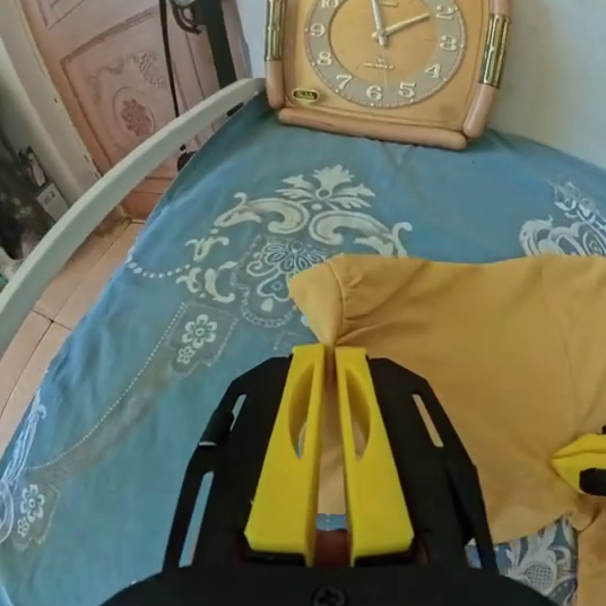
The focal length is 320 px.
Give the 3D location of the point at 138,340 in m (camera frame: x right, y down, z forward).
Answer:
(-0.188, 0.037, 0.336)

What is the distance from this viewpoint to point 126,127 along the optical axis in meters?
1.080

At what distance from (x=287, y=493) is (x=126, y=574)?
27.6 cm

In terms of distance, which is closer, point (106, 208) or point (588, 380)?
point (588, 380)

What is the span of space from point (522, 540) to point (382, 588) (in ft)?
0.815

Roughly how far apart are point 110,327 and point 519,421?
449mm

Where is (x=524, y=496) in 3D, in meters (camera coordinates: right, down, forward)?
(0.172, 0.144, 0.176)

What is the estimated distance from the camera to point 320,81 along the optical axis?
54.3cm

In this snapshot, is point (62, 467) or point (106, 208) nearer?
point (62, 467)

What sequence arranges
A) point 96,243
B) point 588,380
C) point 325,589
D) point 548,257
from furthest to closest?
point 96,243 > point 548,257 > point 588,380 > point 325,589

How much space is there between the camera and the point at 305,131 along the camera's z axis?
57.2cm

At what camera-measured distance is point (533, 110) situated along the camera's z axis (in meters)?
0.478

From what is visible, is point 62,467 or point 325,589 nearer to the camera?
point 325,589

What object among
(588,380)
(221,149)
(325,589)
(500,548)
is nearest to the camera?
(325,589)

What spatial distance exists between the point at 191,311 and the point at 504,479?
34.9 cm

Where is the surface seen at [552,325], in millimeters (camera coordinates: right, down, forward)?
(253, 12, 263)

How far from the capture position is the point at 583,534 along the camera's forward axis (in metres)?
0.145

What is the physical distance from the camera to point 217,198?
0.472 metres

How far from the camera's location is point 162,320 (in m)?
0.349

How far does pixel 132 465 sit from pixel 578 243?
0.610m

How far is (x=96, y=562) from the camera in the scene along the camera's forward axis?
194 millimetres

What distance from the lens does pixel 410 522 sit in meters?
0.056

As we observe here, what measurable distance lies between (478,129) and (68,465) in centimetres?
74.0
